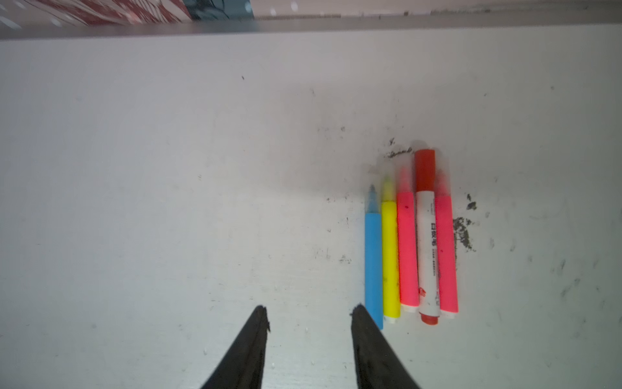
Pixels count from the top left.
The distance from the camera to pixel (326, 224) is 0.217 m.
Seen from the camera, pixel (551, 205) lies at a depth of 0.203 m.
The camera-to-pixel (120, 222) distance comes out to 0.234 m.
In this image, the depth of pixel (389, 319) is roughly 0.195 m.
